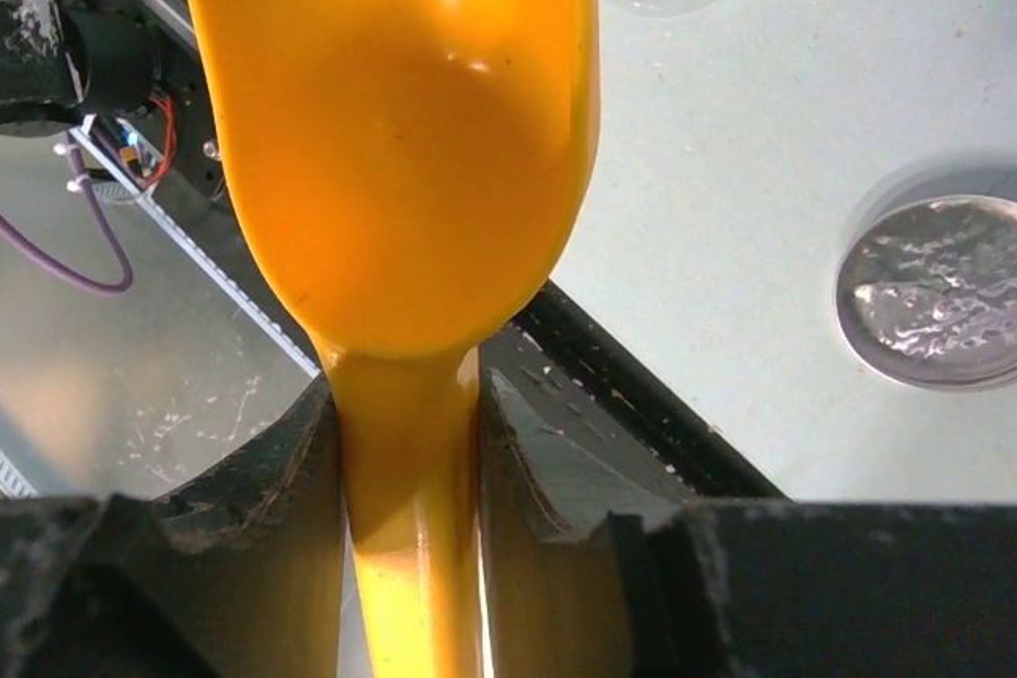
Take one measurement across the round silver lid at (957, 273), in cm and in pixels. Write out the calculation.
Actual size ≈ 8.4 cm
Edge pixels: (957, 196), (957, 387)
Apparent size = 387 - 196 = 191 px
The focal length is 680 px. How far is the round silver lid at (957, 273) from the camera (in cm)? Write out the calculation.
Distance = focal length · actual size / apparent size = 680 · 8.4 / 191 = 29.9 cm
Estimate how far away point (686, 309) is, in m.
0.34
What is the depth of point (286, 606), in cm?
8.9
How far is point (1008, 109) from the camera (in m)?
0.27
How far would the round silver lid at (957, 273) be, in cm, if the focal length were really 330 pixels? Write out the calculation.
Distance = focal length · actual size / apparent size = 330 · 8.4 / 191 = 14.5 cm
